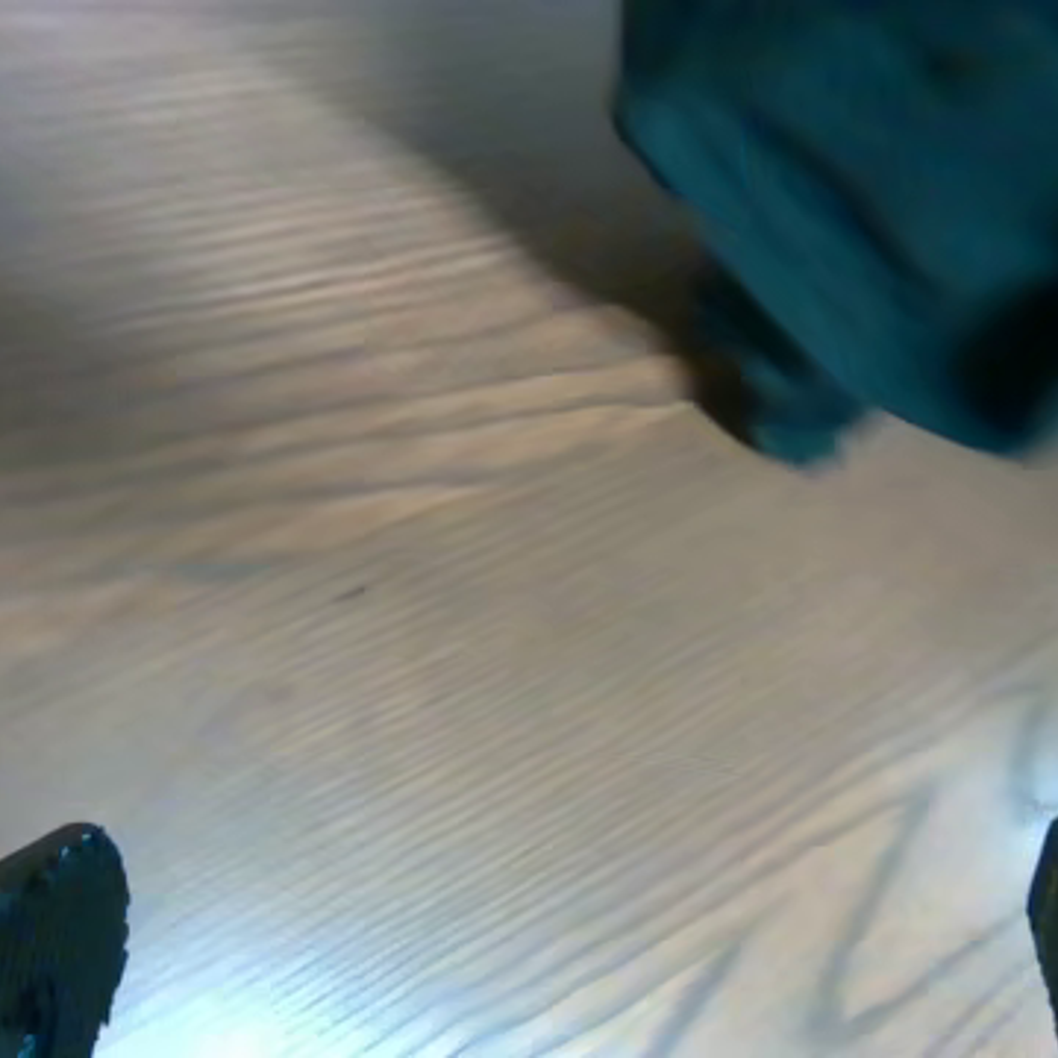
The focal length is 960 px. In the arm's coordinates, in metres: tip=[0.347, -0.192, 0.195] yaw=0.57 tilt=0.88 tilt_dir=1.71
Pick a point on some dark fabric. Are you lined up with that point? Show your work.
Dark fabric: pixel (1000, 186)
Spot straight below the gripper: (226, 852)
Error right in the picture: about 0.150 m
Error up in the picture: about 0.165 m
Picture right, in the arm's axes = (cos(yaw), sin(yaw)) = (cos(0.57), sin(0.57)) = (0.842, 0.540)
Picture up, in the arm's axes = (-sin(yaw), cos(yaw)) = (-0.540, 0.842)
Move = error right * picture right + error up * picture up = 0.150 * (0.842, 0.540) + 0.165 * (-0.540, 0.842) = (0.037, 0.220) m
Target = tip + move = (0.347, -0.192) + (0.037, 0.220) = (0.384, 0.028) m
Distance to move = sqrt(0.037^2 + 0.220^2) = 0.223 m
Lined up (within 0.02 m)? 0.223 >= 0.02, so no
